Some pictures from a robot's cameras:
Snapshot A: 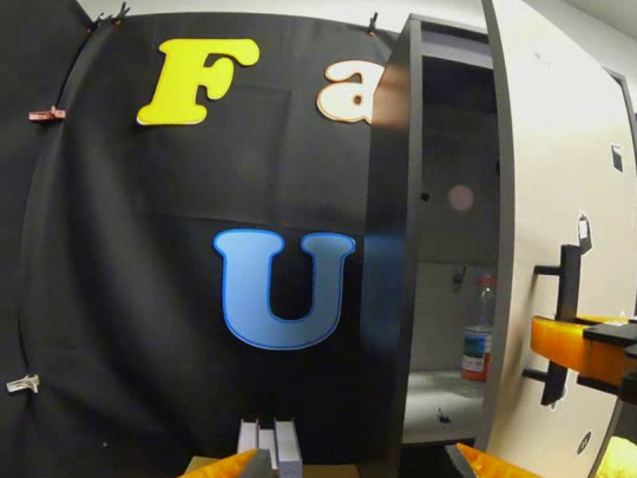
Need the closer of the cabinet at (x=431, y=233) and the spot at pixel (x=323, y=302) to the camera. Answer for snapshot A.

The cabinet at (x=431, y=233).

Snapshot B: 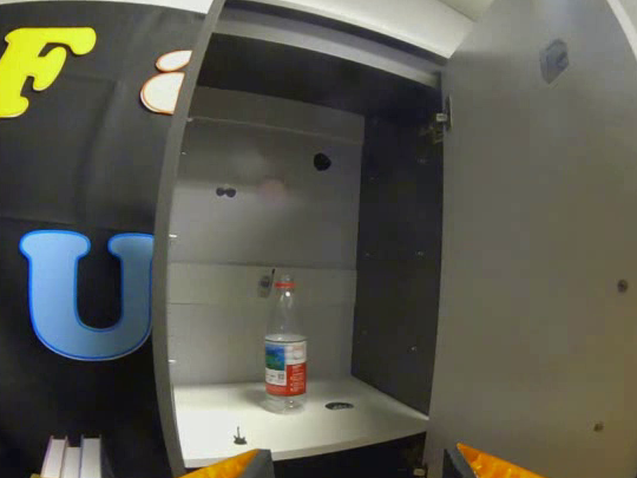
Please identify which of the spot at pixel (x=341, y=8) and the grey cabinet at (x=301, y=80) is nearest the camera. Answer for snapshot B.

The grey cabinet at (x=301, y=80).

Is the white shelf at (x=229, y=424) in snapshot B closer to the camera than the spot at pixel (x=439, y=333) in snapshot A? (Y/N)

Y.

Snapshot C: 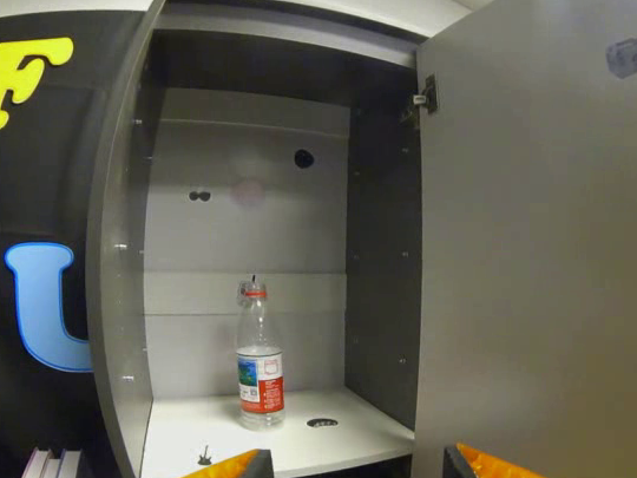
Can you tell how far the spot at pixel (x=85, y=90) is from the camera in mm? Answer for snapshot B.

696 mm.

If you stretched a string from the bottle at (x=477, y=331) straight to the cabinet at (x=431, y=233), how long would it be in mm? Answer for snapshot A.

228 mm.

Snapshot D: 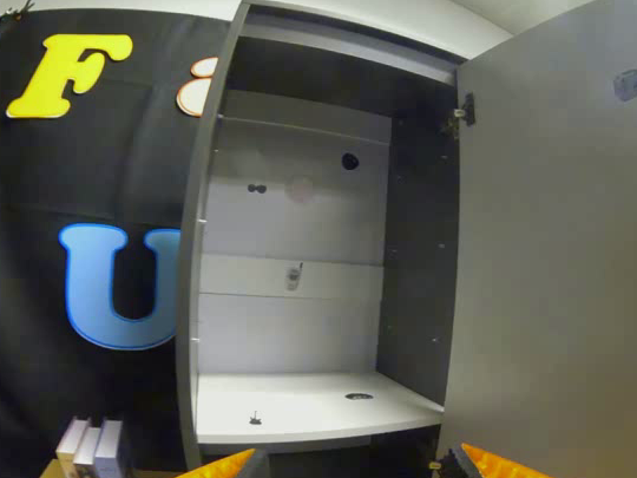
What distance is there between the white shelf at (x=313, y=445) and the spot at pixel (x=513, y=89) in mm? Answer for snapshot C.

510 mm.

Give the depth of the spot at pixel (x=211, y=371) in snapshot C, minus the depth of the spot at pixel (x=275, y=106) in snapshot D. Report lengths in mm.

-142 mm.

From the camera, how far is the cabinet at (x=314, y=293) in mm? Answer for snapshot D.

689 mm.

